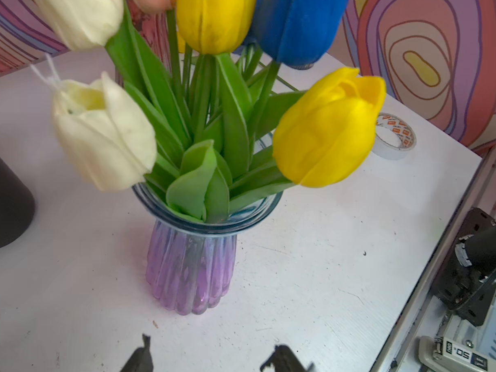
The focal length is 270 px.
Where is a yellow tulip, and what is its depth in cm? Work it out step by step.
Position in the image: (324, 134)
Edges: (302, 96), (364, 159)
Size in the image = sqrt((364 - 302)^2 + (159 - 96)^2) = 88 px
True size: about 3.0 cm
Depth = focal length * true size / size in the image = 270 * 3.0 / 88 = 9.2 cm
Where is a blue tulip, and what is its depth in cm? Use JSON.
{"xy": [300, 10], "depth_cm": 9.6}
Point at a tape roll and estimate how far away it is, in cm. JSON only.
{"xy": [387, 150], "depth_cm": 49.3}
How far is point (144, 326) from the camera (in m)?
0.320
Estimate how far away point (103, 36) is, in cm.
11.5
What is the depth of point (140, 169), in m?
0.107
